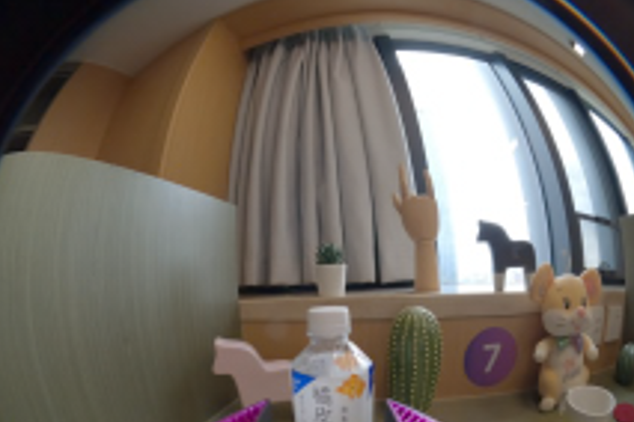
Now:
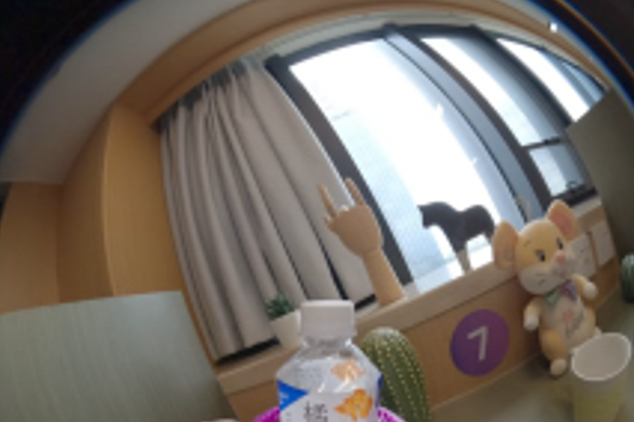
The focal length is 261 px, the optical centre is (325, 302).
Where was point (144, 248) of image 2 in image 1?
[201, 158]
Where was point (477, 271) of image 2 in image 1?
[511, 295]
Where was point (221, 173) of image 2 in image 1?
[302, 118]
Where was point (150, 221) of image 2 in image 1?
[214, 136]
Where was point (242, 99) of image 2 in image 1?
[344, 61]
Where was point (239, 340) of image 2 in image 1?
[265, 275]
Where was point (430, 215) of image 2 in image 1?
[486, 232]
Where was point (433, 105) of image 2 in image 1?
[509, 138]
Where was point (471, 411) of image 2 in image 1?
[464, 413]
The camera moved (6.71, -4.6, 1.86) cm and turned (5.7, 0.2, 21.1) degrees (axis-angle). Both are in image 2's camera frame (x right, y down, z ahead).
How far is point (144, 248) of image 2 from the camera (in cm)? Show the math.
In image 1: (201, 158)
Lens distortion: too large to triangulate
Depth by eye ≈ 72.9 cm
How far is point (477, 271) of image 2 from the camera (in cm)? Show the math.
In image 1: (511, 295)
Lens distortion: too large to triangulate
Depth by eye ≈ 37.2 cm
